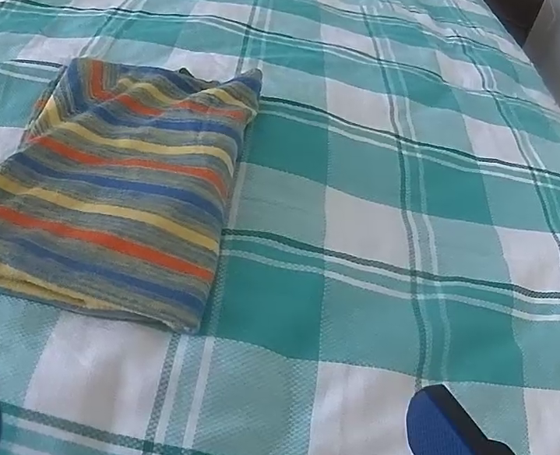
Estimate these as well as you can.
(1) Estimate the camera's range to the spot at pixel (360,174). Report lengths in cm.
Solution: roughly 44.5 cm
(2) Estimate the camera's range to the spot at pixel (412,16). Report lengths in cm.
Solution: roughly 76.1 cm
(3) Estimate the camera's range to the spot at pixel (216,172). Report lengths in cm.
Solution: roughly 36.3 cm
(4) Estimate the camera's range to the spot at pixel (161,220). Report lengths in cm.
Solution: roughly 32.4 cm
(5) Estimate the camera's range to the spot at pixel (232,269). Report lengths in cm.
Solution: roughly 33.9 cm
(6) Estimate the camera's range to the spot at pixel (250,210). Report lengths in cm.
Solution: roughly 37.8 cm
